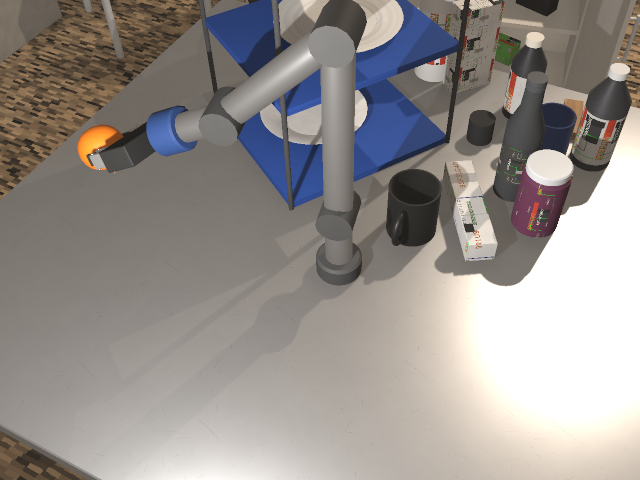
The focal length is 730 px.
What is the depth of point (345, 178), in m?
0.96
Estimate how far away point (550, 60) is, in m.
2.67
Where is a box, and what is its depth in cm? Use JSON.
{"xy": [475, 43], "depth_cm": 133.9}
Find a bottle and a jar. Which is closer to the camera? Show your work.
Bottle: pixel (520, 71), depth ~ 127.5 cm
Jar: pixel (542, 193), depth ~ 108.6 cm
Depths: 108.6 < 127.5
Closer to the camera: jar
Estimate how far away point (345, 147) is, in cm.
91.9
